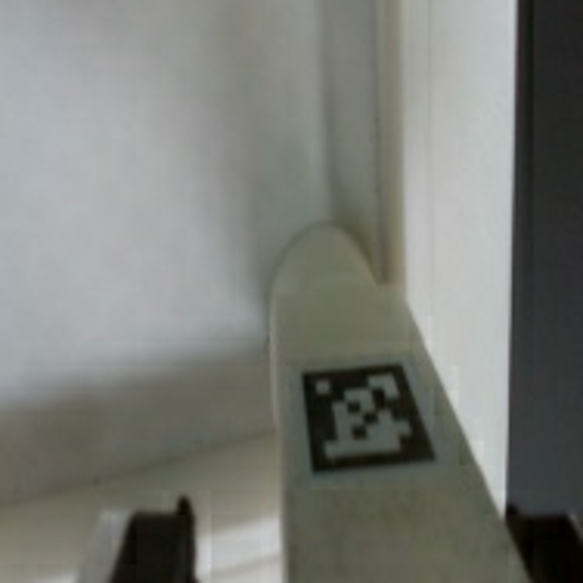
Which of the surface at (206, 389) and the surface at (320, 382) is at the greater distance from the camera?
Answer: surface at (206, 389)
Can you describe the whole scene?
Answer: A pale bar-like piece with a rounded end carries a square black and white marker and sits near the middle of the view. Behind it are plain white surfaces, with a dark strip along the right side. Dark parts that look like gripper fingers show at the bottom edge.
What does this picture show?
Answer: A close view of a pale, round-ended piece with a black and white square marker on it, set against white surfaces.
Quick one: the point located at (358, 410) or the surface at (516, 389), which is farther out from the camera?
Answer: surface at (516, 389)
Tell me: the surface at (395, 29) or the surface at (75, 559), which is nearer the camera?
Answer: surface at (395, 29)
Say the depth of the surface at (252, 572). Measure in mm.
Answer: 136
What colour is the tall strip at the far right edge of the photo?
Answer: Dark grey
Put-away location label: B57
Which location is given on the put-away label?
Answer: B57
